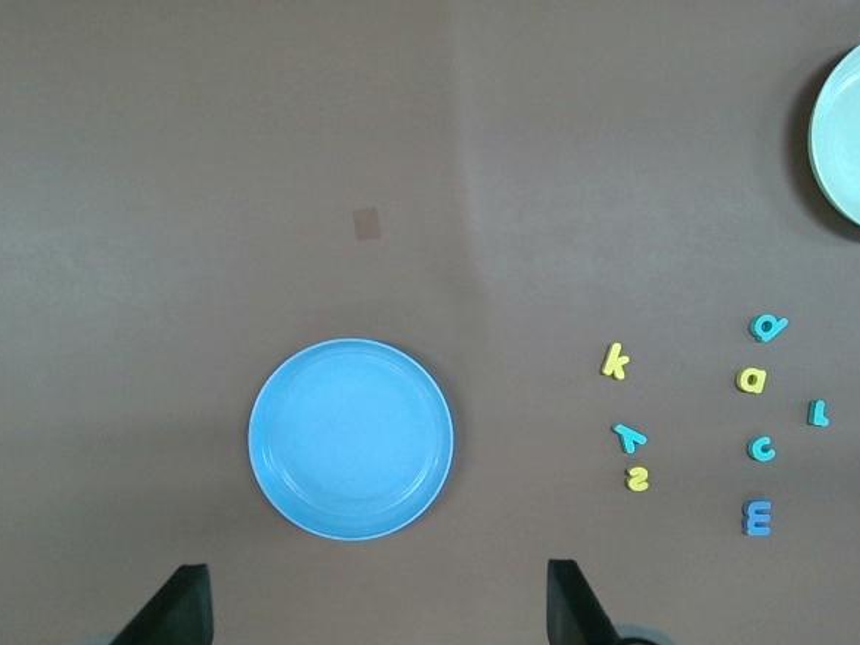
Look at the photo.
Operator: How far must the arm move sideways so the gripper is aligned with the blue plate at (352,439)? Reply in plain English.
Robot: To line the gripper up with the blue plate at (352,439), it needs to move 5.6 cm left.
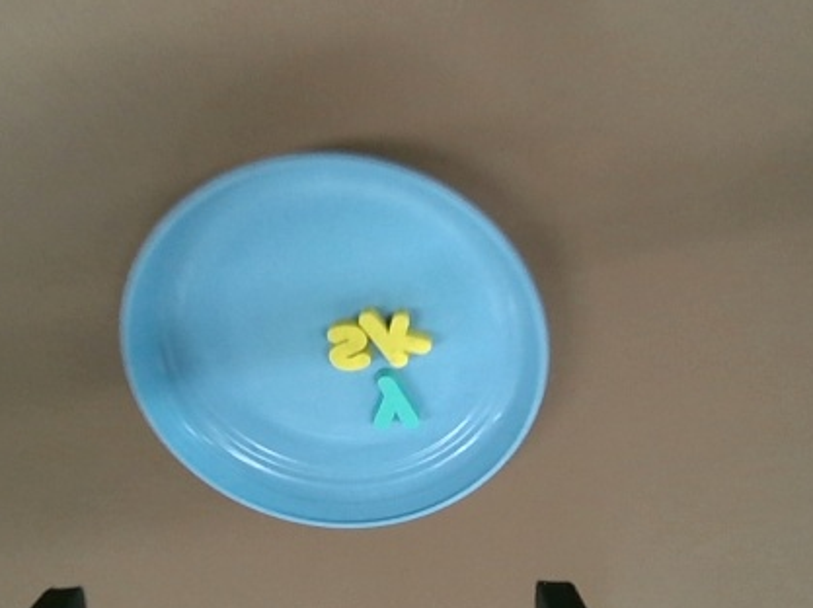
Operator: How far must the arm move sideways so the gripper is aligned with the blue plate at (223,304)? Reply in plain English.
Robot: To line the gripper up with the blue plate at (223,304), it needs to move 5.8 cm left.
